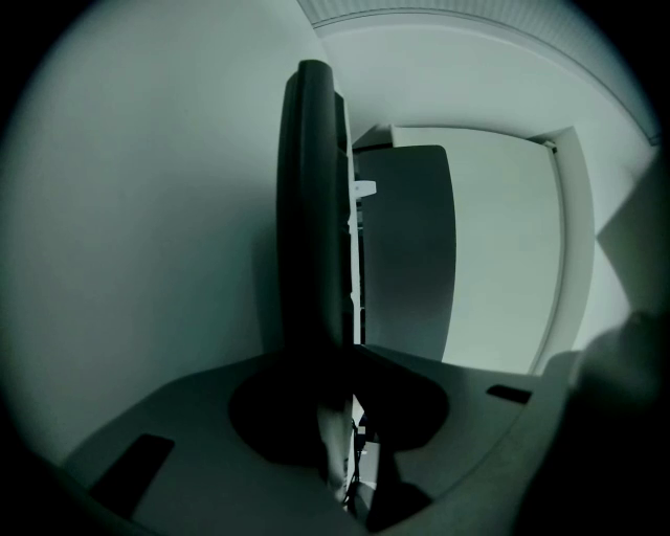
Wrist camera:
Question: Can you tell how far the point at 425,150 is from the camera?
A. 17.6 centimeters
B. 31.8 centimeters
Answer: B.

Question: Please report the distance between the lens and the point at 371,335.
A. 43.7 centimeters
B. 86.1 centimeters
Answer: A.

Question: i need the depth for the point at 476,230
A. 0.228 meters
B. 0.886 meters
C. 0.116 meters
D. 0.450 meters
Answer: D.

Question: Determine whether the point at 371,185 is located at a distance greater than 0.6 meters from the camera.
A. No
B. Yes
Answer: A.

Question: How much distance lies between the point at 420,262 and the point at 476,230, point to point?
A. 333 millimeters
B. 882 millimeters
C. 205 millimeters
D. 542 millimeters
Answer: A.

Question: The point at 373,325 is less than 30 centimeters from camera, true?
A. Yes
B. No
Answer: B.

